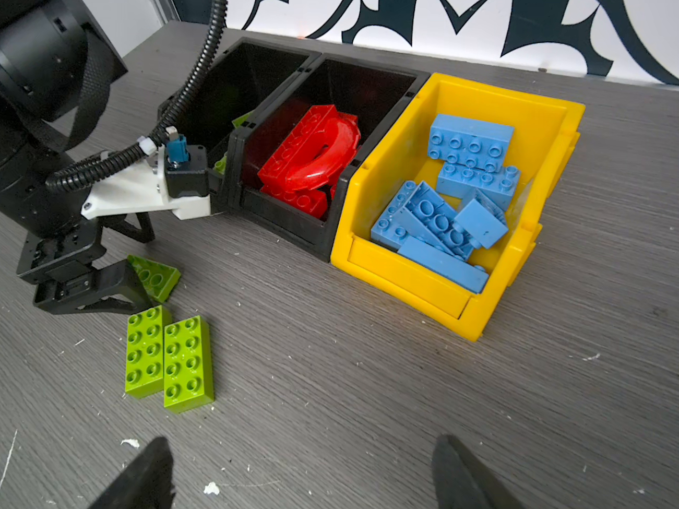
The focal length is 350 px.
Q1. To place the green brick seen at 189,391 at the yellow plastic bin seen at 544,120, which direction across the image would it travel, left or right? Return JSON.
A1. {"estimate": "right"}

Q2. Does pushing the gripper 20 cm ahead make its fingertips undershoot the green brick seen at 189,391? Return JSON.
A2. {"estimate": false}

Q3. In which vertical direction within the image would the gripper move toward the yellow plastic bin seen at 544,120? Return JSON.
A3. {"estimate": "up"}

